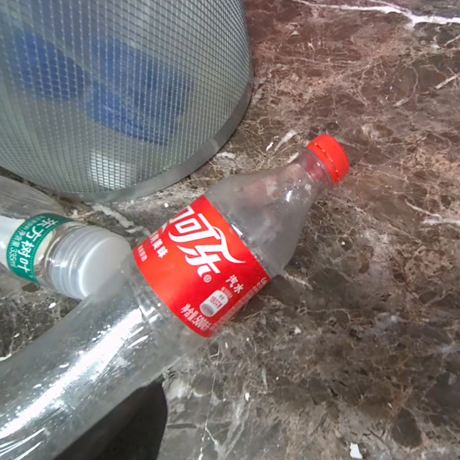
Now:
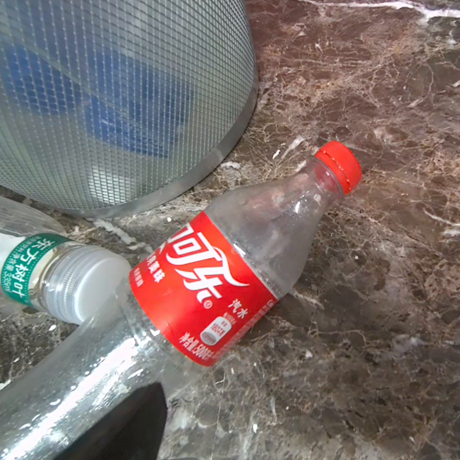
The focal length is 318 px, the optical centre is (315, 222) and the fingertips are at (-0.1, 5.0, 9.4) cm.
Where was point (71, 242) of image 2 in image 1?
[72, 223]
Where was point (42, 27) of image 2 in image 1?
[50, 14]
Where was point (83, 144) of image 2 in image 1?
[89, 129]
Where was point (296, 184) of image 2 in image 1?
[289, 173]
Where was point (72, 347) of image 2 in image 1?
[79, 317]
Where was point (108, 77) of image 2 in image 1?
[115, 66]
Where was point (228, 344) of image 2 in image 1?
[224, 317]
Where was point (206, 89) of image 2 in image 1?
[205, 82]
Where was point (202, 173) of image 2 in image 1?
[198, 162]
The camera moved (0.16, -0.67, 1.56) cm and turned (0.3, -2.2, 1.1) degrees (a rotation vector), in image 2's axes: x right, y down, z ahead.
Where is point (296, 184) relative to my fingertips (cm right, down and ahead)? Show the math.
Match in image 1: (289, 173)
Lens distortion: small, but non-square pixels can throw off triangulation
Estimated depth ≈ 17.4 cm
Right of the camera = (x - centre x) × depth / focal length = (296 - 315) × 17.4 / 318 = -1.0 cm
Down from the camera = (y - centre y) × depth / focal length = (184 - 222) × 17.4 / 318 = -2.1 cm
Offset = (right, down, depth) - fingertips = (-1.0, -2.1, 17.4) - (-0.1, 5.0, 9.4) = (-0.9, -7.1, 8.0) cm
Between the fingers? no
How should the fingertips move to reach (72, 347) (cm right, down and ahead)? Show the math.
Match in image 1: (79, 317)
Lens distortion: small
Corrected for the turn = (79, 317) rotated by (-0.3, 2.2, -1.1) degrees = (99, 321)
Shift in x = 99 - 72 = 27 px
Pixels from centre = 99 - 315 = -216 px
Depth = (focal length × move right - pixels from centre × move ahead) / shift = (318 × 0.16 - (-216) × 1.56) / 27 = (50.88 - (-336.96)) / 27 = 387.84 / 27 = 14.4 cm
Right of the camera ≈ -11.0 cm
Down from the camera ≈ 5.3 cm
Offset = (right, down, depth) - fingertips = (-11.0, 5.3, 14.4) - (-0.1, 5.0, 9.4) = (-10.9, 0.3, 5.0) cm
Between the fingers? no
